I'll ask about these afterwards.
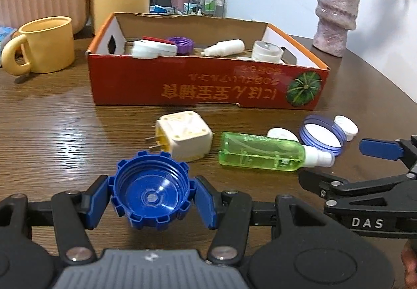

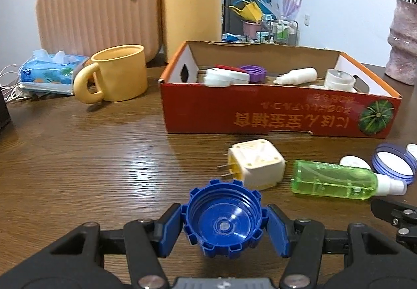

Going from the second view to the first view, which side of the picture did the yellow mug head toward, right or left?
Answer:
left
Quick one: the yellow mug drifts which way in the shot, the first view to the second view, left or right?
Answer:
right
